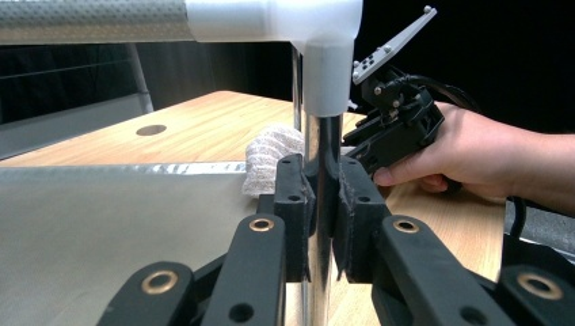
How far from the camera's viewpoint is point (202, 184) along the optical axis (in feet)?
1.167

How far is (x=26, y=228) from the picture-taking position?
29.1cm

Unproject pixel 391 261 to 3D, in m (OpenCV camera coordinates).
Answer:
(0.023, 0.022, 0.065)

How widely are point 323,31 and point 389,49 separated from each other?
20.1cm

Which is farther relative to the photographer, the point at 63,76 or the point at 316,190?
the point at 63,76

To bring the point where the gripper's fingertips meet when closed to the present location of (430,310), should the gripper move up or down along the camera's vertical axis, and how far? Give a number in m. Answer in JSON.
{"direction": "down", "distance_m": 0.017}

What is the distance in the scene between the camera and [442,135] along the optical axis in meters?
0.260

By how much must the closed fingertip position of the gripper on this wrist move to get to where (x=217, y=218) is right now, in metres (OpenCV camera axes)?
(-0.081, 0.048, 0.185)

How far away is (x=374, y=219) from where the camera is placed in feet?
0.253

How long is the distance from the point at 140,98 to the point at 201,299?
74.64 inches

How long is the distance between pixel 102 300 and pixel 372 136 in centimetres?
25.8

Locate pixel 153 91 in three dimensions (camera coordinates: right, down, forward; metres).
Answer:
(-0.842, -0.451, 1.840)

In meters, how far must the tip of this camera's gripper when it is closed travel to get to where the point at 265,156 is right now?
0.207

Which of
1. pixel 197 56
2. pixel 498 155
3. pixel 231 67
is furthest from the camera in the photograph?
pixel 197 56

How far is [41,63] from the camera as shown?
4.778ft

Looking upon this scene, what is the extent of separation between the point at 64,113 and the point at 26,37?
182.1 centimetres

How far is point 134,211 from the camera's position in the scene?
31.1cm

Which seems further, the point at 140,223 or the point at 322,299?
the point at 140,223

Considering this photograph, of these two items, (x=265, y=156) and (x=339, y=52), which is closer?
(x=339, y=52)

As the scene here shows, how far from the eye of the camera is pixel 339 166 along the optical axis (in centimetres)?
8.9

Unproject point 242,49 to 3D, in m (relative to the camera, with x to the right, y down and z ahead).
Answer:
(-0.229, -0.568, 1.466)

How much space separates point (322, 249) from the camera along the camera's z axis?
0.308ft

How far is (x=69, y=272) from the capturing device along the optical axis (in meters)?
0.241

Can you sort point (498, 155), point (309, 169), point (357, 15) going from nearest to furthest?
point (357, 15) → point (309, 169) → point (498, 155)

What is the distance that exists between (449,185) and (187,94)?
2.267 m

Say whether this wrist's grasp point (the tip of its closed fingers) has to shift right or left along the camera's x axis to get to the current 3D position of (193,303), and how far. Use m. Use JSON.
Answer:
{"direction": "left", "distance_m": 0.028}

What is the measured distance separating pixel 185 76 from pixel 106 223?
213.6 cm
